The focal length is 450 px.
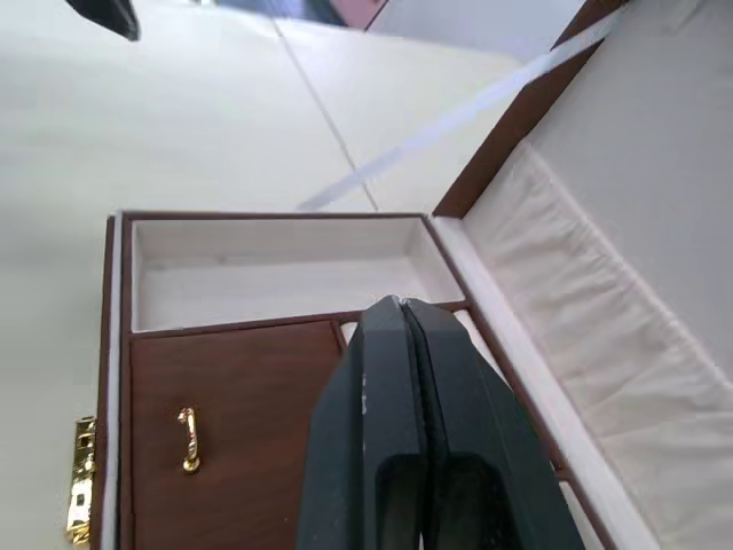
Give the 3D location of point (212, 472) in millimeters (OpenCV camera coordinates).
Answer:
(-47, 61, 136)

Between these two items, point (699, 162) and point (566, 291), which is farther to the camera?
point (566, 291)

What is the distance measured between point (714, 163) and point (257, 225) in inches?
7.62

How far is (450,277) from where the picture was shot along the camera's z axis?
9.48 inches

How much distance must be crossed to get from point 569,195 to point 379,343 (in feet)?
0.581

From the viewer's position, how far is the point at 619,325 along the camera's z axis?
0.190 m

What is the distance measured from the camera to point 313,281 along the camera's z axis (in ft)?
0.802

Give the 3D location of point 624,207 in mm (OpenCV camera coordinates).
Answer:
(113, -29, 192)

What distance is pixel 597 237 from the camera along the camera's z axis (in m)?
0.201

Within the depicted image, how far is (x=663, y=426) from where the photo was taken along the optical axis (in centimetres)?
17.4

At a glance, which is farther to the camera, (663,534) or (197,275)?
(197,275)

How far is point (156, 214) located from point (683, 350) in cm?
22.6

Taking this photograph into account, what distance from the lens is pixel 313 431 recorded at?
6.3 cm

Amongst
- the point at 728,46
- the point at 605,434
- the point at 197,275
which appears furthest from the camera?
the point at 197,275

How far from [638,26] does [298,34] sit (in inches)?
17.28

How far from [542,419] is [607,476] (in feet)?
0.109

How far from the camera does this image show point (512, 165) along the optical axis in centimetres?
24.1

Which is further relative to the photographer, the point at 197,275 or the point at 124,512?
the point at 197,275

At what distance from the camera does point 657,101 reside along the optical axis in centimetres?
18.1

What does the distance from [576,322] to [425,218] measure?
0.098 m

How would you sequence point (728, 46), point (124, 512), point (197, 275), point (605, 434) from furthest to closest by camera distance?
point (197, 275)
point (605, 434)
point (728, 46)
point (124, 512)

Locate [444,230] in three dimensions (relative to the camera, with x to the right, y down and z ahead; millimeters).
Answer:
(45, -24, 255)

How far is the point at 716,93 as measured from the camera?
0.536 feet
